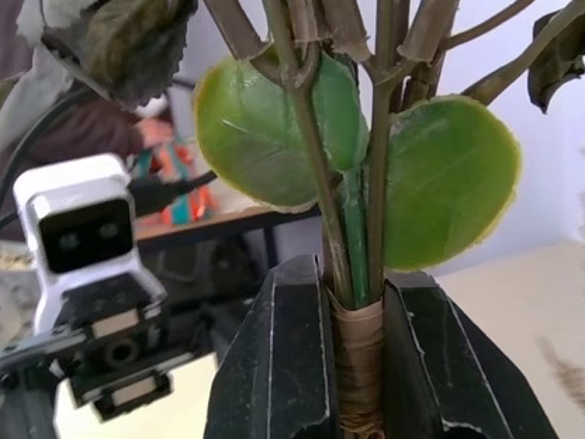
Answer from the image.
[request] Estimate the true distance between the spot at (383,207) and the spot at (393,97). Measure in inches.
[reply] 0.6 inches
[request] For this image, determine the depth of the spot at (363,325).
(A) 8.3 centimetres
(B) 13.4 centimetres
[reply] (A) 8.3 centimetres
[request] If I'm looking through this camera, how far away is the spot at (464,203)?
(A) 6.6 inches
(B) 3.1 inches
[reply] (B) 3.1 inches
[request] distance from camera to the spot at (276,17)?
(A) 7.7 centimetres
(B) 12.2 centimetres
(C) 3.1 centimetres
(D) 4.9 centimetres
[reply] (A) 7.7 centimetres
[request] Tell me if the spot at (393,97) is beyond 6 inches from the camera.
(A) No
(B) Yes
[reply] (A) No
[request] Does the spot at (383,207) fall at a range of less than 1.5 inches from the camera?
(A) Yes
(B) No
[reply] (B) No
